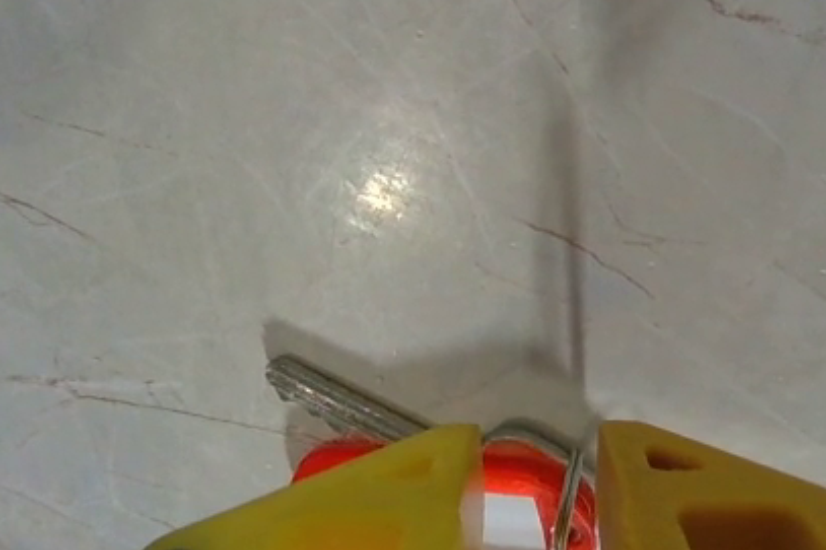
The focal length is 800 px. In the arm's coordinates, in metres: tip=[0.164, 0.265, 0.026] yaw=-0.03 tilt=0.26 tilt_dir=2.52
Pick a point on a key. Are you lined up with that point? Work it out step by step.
Key: at (530, 530)
Where the gripper would land: (563, 387)
Gap right in the picture ≈ -0.004 m
Gap up in the picture ≈ -0.026 m
Picture right, in the arm's axes = (cos(yaw), sin(yaw)) = (cos(-0.03), sin(-0.03)) = (1.000, -0.030)
Picture up, in the arm's axes = (-sin(yaw), cos(yaw)) = (0.030, 1.000)
Move = gap right * picture right + gap up * picture up = -0.004 * (1.000, -0.030) + (-0.026) * (0.030, 1.000) = (-0.005, -0.026) m
Goal = tip + move = (0.164, 0.265) + (-0.005, -0.026) = (0.159, 0.239) m
Distance to move = sqrt((-0.005)^2 + (-0.026)^2) = 0.026 m
Lined up (within 0.02 m)? 0.026 >= 0.02, so no
